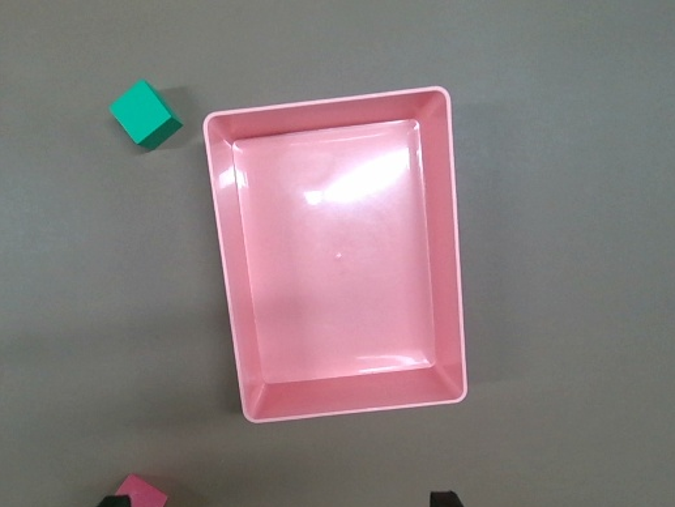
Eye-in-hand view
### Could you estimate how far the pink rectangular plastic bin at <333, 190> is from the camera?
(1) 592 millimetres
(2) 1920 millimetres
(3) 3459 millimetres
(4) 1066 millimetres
1

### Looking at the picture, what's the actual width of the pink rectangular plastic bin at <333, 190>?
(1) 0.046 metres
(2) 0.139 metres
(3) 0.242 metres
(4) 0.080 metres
3

